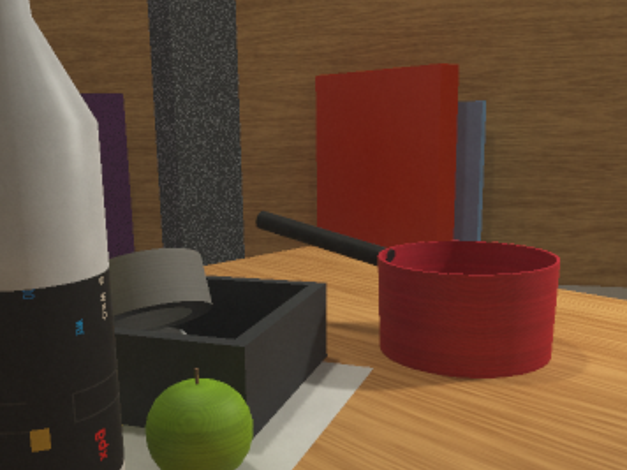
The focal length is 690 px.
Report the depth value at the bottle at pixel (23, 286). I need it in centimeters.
Estimated at 31.9 cm.
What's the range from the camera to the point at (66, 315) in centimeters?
Looks like 33.2 cm.
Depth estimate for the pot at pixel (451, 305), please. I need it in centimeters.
61.3 cm, roughly.
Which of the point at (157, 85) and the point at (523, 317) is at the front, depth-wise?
The point at (523, 317) is closer to the camera.
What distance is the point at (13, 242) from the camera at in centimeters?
About 31.5 cm.
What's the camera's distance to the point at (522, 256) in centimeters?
Looks like 73.3 cm.
